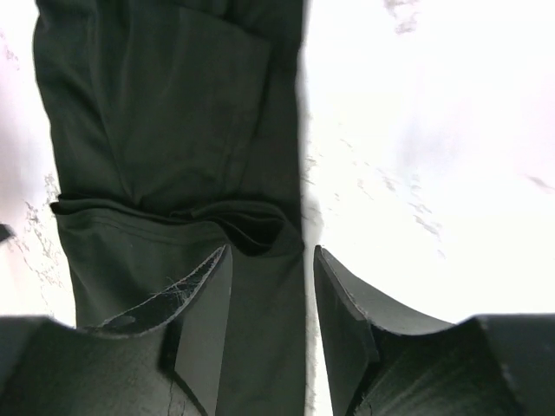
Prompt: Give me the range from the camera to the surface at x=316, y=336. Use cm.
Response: 24.7

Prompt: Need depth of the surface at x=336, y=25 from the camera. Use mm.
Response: 196

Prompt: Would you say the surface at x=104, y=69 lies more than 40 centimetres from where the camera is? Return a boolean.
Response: false

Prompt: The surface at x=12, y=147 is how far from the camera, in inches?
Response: 12.8

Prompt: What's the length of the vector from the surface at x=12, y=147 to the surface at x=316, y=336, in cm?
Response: 33.4

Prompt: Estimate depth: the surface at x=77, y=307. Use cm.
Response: 33.2

